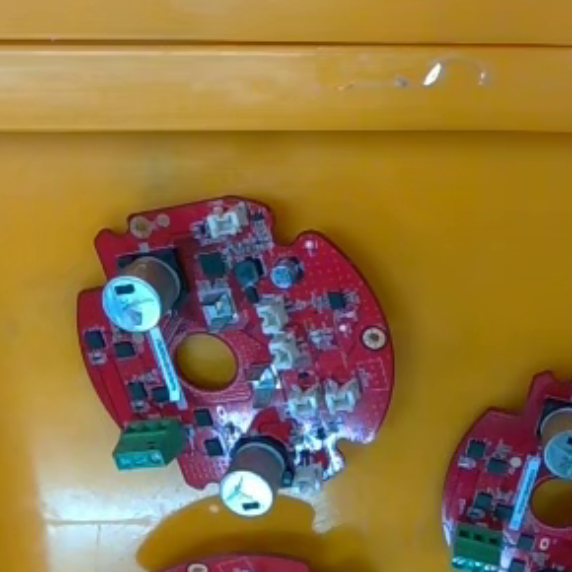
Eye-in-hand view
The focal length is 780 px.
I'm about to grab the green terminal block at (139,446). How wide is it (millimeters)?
20 millimeters
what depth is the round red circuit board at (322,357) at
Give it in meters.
0.218 meters
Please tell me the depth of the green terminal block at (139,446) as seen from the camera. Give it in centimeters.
22.3 centimeters
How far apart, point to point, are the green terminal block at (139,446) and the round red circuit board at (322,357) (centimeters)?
6.0 centimeters
